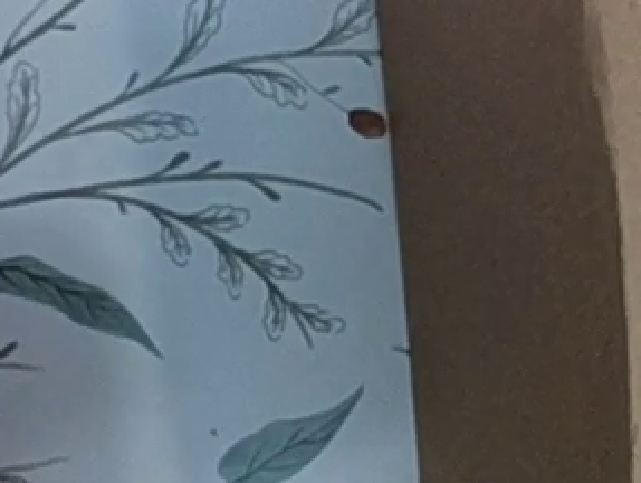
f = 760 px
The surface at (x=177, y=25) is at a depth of 13.1 cm.
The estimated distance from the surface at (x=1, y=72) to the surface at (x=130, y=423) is 6.5 cm.
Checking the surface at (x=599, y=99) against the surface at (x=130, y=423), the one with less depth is the surface at (x=599, y=99).
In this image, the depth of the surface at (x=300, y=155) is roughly 14.0 cm.
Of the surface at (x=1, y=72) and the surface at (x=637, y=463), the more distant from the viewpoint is the surface at (x=1, y=72).
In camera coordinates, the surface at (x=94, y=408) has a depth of 12.8 cm.
